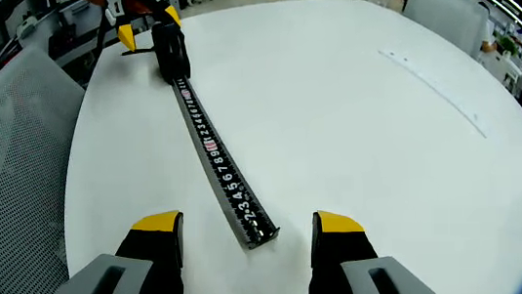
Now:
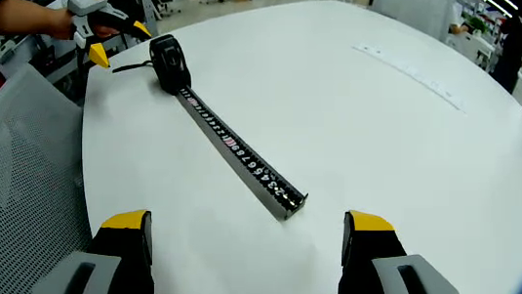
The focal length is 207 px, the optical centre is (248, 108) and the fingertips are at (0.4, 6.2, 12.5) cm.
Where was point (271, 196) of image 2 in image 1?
[238, 220]
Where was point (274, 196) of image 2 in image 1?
[241, 221]
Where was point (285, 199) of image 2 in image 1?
[253, 226]
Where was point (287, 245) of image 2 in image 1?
[249, 276]
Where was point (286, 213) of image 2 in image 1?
[250, 243]
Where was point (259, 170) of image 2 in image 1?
[233, 185]
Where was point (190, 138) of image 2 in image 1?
[175, 135]
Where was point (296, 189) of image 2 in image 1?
[269, 218]
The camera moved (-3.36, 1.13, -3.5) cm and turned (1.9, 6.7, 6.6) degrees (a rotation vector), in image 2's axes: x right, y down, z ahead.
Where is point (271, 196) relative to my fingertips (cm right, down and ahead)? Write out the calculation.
In image 1: (238, 220)
Lens distortion: significant, but it mostly cancels in the depth
With the camera's turn undone = (238, 220) rotated by (-1.9, -6.7, -6.6) degrees = (227, 232)
Parallax in x = 227 - 271 = -44 px
Pixels from centre = 227 - 248 = -21 px
Depth = (focal length * move right - pixels from centre * move ahead) / parallax = (207 * (-3.36) - (-21) * (-3.5)) / (-44) = (-695.52 - 73.5) / (-44) = -769.02 / (-44) = 17.5 cm
Right of the camera: about 2.1 cm
Down from the camera: about 8.0 cm
Offset = (right, down, depth) - fingertips = (2.1, 8.0, 17.5) - (0.4, 6.2, 12.5) = (1.7, 1.8, 5.0) cm
Between the fingers? no
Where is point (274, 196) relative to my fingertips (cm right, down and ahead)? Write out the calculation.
In image 1: (241, 221)
Lens distortion: significant, but it mostly cancels in the depth
With the camera's turn undone = (241, 221) rotated by (-1.9, -6.7, -6.6) degrees = (230, 232)
Parallax in x = 230 - 274 = -44 px
Pixels from centre = 230 - 248 = -18 px
Depth = (focal length * move right - pixels from centre * move ahead) / parallax = (207 * (-3.36) - (-18) * (-3.5)) / (-44) = (-695.52 - 63) / (-44) = -758.52 / (-44) = 17.2 cm
Right of the camera: about 2.3 cm
Down from the camera: about 7.8 cm
Offset = (right, down, depth) - fingertips = (2.3, 7.8, 17.2) - (0.4, 6.2, 12.5) = (1.9, 1.6, 4.7) cm
Between the fingers? no
